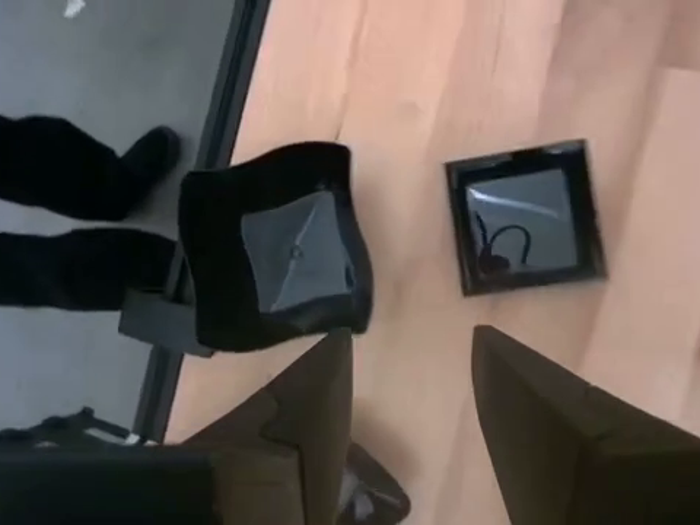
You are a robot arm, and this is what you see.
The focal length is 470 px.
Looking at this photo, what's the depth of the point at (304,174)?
~0.219 metres

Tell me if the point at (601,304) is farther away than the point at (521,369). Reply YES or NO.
YES

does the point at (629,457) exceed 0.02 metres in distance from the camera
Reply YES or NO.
YES

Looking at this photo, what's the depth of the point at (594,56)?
~0.211 metres

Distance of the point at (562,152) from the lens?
~0.202 metres

